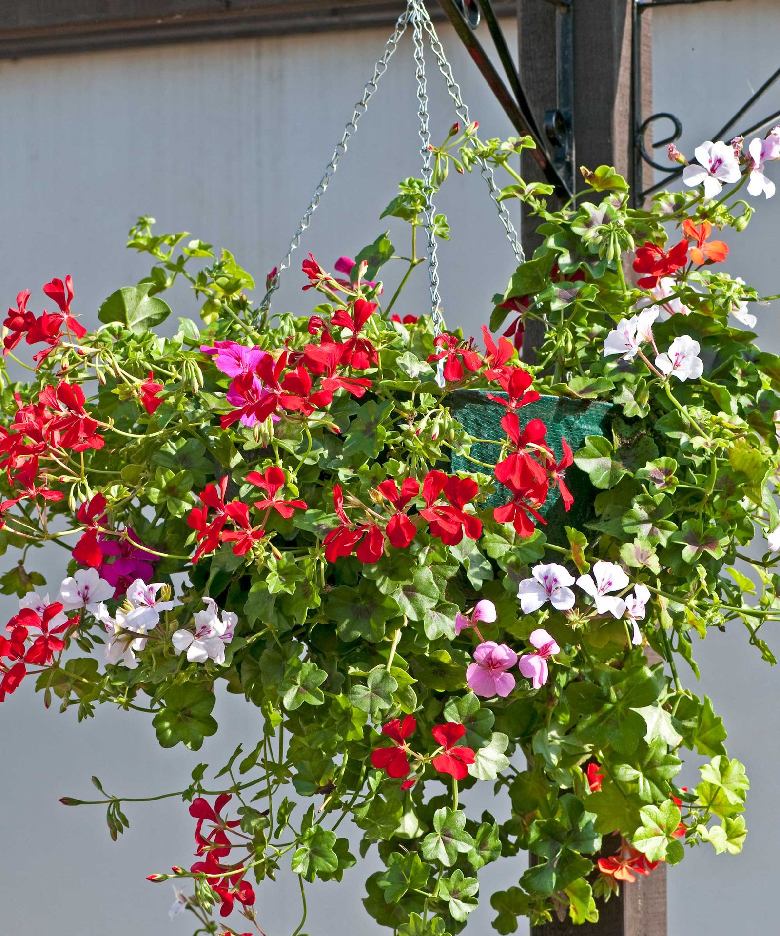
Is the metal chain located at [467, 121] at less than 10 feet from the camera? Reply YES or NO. YES.
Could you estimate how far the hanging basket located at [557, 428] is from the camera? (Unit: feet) Maybe 4.3 feet.
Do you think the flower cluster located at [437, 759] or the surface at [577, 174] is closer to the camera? the flower cluster located at [437, 759]
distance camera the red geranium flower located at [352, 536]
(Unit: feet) Its depth is about 3.8 feet.
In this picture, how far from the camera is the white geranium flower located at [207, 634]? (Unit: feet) The white geranium flower located at [207, 634] sits about 4.0 feet away.
